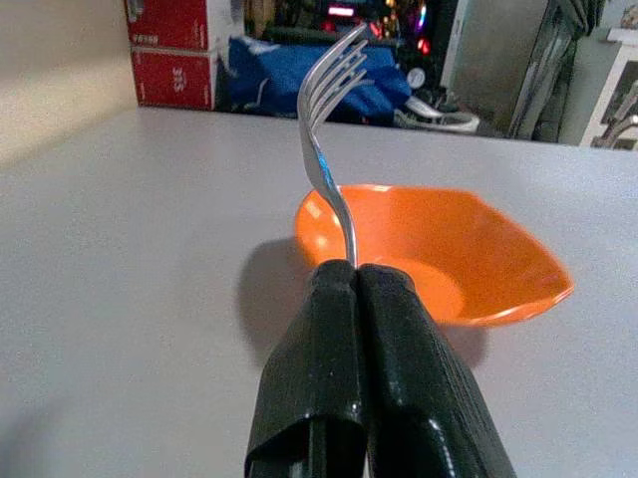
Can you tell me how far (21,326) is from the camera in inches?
10.58

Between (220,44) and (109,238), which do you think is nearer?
(109,238)

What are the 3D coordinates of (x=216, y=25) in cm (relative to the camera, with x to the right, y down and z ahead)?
(-20.8, -42.2, 79.1)

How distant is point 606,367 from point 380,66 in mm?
707

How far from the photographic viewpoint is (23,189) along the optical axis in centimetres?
44.2

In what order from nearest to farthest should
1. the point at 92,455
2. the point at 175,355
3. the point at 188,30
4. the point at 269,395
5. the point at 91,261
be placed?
the point at 269,395, the point at 92,455, the point at 175,355, the point at 91,261, the point at 188,30

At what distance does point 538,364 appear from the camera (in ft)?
0.92

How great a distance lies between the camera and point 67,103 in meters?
0.60

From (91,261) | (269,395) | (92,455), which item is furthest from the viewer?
(91,261)

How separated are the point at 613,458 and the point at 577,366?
0.07 meters

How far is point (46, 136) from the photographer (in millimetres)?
562

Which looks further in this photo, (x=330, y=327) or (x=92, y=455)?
(x=92, y=455)

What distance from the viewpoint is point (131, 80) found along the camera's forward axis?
0.78 meters

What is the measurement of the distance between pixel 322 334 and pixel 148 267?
1.001 ft

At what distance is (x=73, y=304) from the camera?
0.29m

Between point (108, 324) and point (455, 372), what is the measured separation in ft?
0.90

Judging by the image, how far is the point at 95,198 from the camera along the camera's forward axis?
1.432 ft

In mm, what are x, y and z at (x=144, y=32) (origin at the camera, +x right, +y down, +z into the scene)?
(-336, -390, 754)

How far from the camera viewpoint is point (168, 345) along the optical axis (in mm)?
266

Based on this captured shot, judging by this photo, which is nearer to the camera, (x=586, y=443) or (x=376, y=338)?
(x=376, y=338)

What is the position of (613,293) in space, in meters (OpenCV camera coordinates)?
(0.263, 0.050, 0.360)

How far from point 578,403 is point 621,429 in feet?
0.08

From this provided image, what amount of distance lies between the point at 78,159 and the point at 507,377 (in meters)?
0.56
